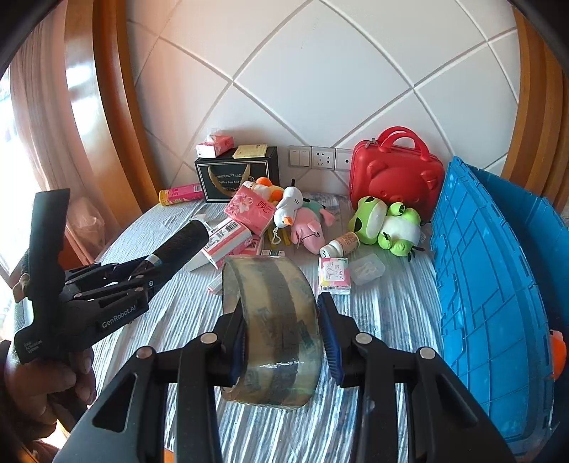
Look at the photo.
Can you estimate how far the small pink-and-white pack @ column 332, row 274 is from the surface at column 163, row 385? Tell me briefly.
roughly 45.5 cm
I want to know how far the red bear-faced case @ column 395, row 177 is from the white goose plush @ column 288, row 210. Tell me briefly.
Straight line: 32.5 cm.
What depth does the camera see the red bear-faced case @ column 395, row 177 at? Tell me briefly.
Approximately 54.6 cm.
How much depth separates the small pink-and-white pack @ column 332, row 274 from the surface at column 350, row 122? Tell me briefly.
Around 13.5 cm deeper.
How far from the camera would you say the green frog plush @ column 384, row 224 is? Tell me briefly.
Roughly 55.7 cm from the viewpoint.
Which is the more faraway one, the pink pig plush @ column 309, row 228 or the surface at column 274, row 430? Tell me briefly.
Looks like the pink pig plush @ column 309, row 228.
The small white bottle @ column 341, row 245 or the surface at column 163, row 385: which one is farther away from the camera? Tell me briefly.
Probably the small white bottle @ column 341, row 245.
